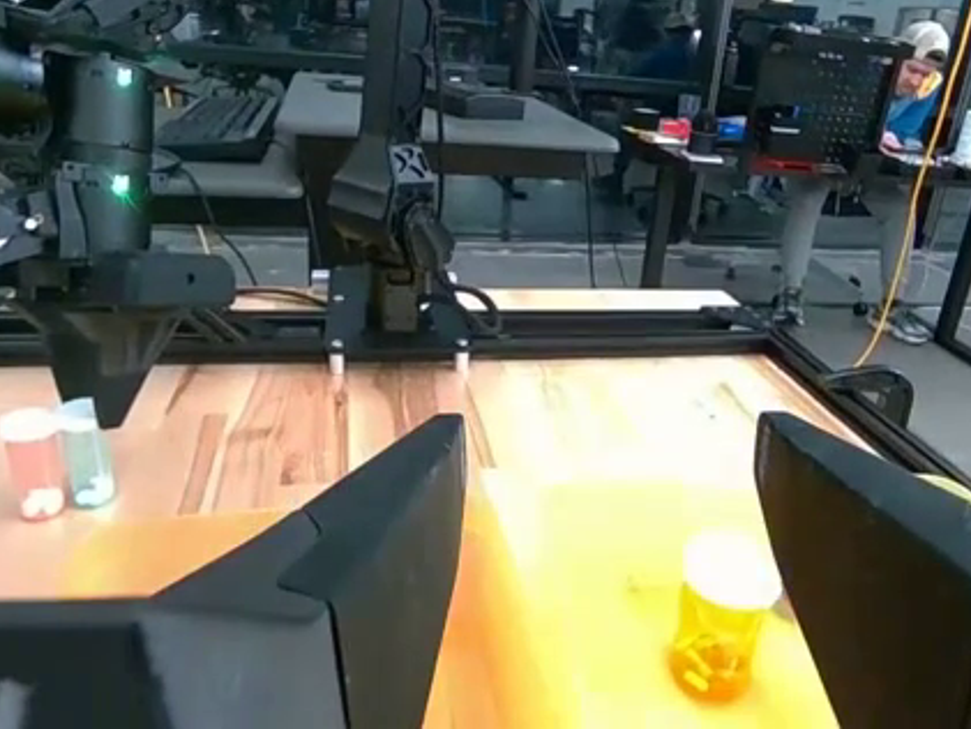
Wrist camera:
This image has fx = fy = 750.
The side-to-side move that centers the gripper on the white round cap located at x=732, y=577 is 0.07 meters to the right.
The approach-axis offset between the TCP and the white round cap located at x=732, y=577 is 0.18 meters.
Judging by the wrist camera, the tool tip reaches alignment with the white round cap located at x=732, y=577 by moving down.
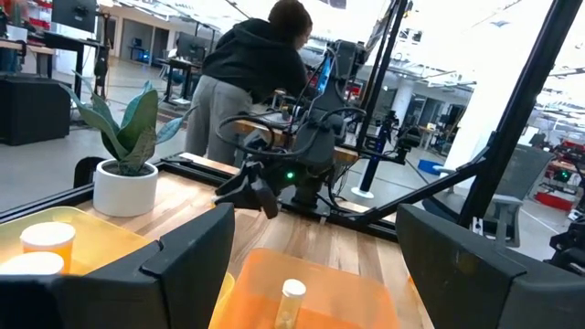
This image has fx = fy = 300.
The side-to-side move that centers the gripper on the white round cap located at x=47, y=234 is 0.28 meters to the left.
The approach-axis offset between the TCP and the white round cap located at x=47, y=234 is 0.18 meters.
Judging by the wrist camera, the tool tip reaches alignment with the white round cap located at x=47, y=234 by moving down.
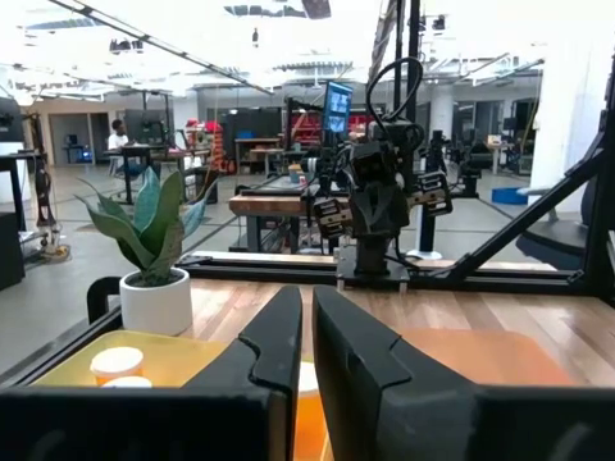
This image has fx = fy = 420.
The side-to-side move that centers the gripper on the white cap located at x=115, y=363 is 0.16 meters to the left.
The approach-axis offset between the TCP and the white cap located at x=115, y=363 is 0.22 meters.
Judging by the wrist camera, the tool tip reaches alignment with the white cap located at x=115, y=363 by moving down.
